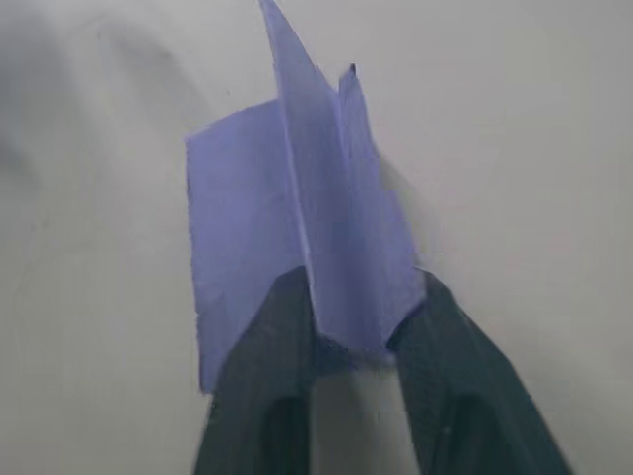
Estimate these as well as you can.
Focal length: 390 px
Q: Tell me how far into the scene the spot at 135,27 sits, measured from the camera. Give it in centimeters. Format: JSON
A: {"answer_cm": 19.9}
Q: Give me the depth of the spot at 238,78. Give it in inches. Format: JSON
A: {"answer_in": 6.6}
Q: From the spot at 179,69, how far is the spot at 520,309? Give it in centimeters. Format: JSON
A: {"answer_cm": 16.8}
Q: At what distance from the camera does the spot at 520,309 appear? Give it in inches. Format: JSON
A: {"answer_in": 3.7}
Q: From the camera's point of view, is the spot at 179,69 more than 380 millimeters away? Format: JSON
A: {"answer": false}
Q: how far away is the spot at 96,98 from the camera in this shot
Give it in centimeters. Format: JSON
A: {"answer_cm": 17.4}
